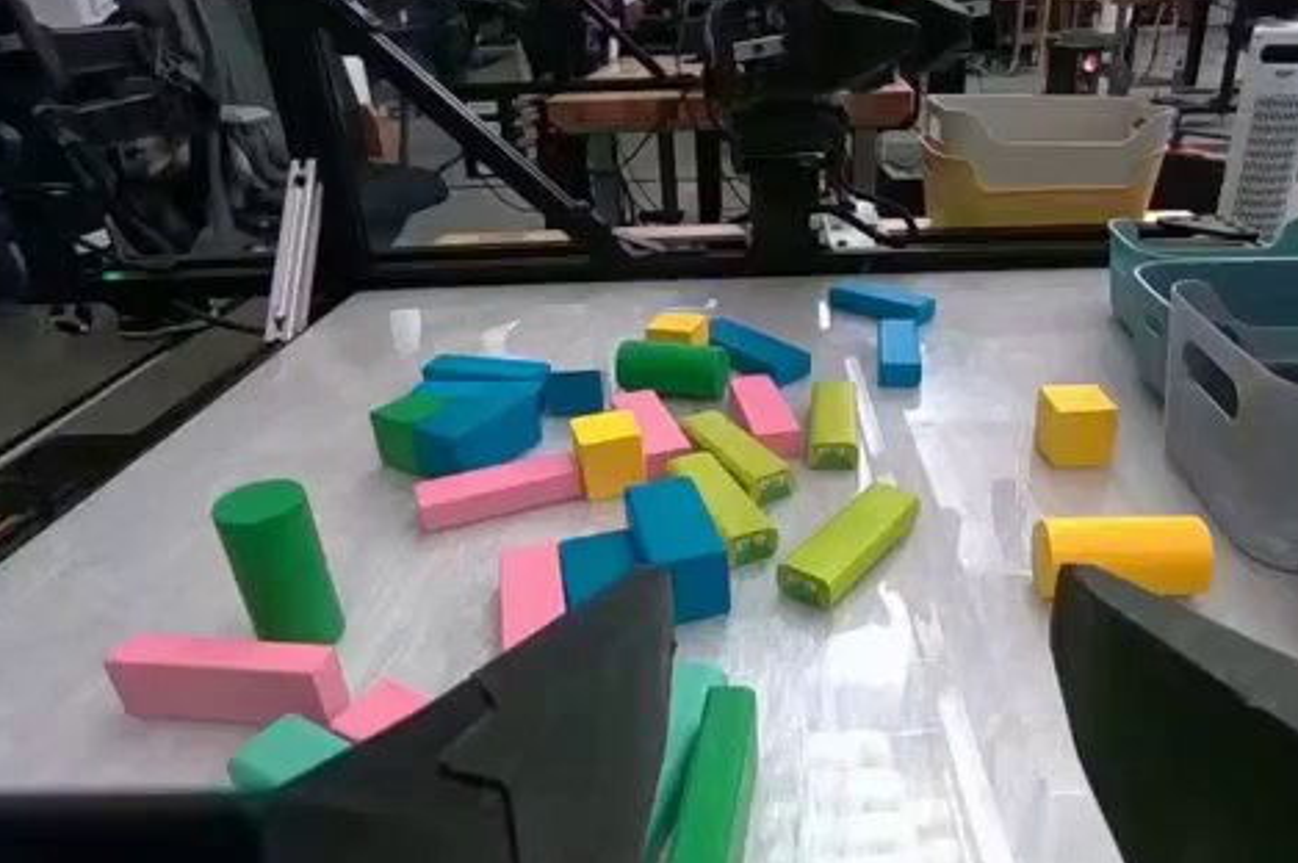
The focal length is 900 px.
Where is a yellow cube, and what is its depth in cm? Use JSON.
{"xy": [604, 432], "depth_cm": 42.4}
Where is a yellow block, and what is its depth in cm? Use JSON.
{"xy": [1158, 551], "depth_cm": 33.6}
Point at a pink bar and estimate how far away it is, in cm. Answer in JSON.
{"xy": [203, 679], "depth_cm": 29.8}
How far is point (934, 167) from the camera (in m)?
0.752
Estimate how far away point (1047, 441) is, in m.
0.443
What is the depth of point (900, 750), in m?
0.286
